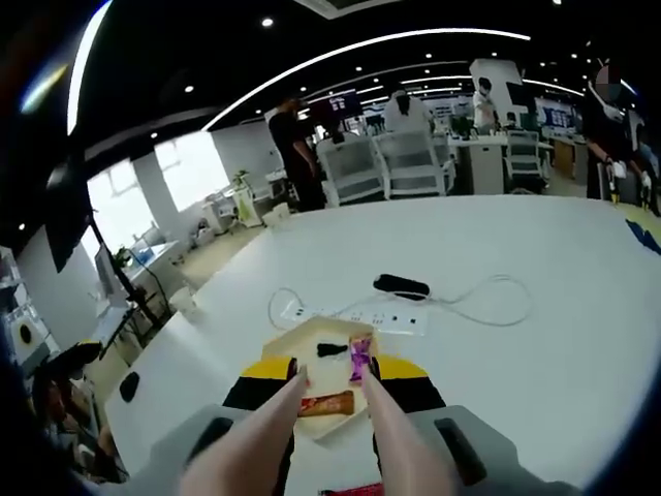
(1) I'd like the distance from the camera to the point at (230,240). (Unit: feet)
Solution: Roughly 12.0ft.
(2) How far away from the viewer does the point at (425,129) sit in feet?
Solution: Roughly 3.9ft.
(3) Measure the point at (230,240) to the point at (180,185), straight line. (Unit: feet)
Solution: Roughly 6.7ft.
